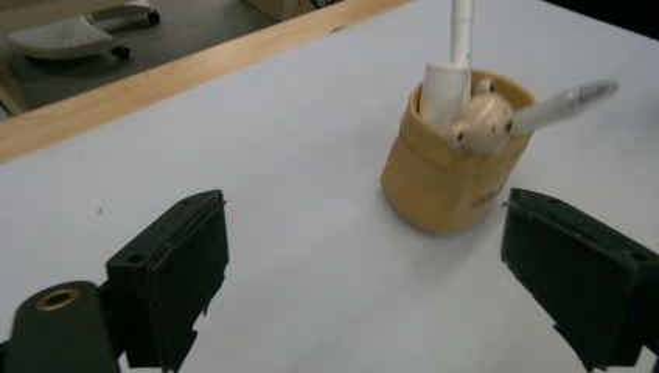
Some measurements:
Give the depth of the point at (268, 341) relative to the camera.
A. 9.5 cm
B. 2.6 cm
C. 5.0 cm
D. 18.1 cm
D
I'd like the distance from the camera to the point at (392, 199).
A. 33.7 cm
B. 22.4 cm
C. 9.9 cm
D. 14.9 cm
B
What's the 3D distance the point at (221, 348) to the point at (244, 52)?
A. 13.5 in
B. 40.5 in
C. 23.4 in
A
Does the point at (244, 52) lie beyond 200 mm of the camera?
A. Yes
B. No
A
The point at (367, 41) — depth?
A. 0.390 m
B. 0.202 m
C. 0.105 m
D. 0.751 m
A
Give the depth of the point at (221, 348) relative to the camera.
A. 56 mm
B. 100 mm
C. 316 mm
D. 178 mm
D
